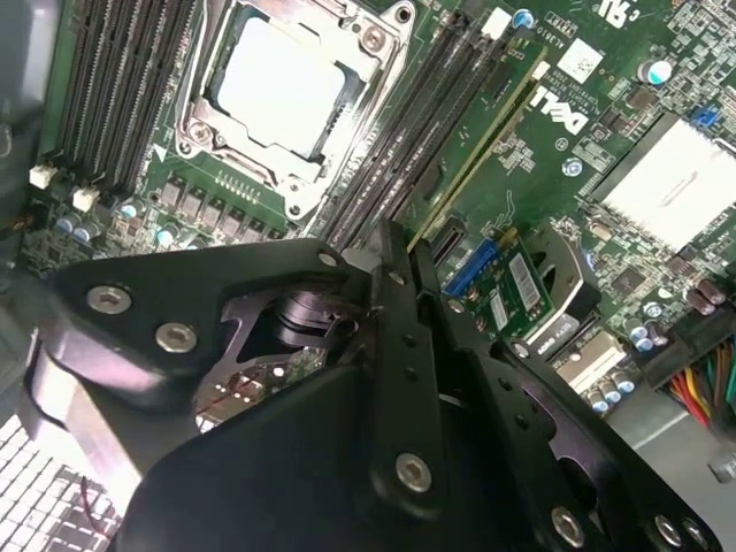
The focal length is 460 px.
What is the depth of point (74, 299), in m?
0.069
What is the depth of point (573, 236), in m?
0.209
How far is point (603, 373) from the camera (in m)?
0.227
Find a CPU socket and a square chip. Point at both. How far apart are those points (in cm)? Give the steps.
CPU socket: pixel (297, 74), depth ≈ 17.8 cm
Square chip: pixel (629, 278), depth ≈ 21.7 cm
Gap across the image ≈ 17.3 cm
Depth gap = 21.7 - 17.8 = 3.9 cm
Total distance = √(gap across the image² + depth gap²) = √(17.3² + 3.9²) = 17.7 cm
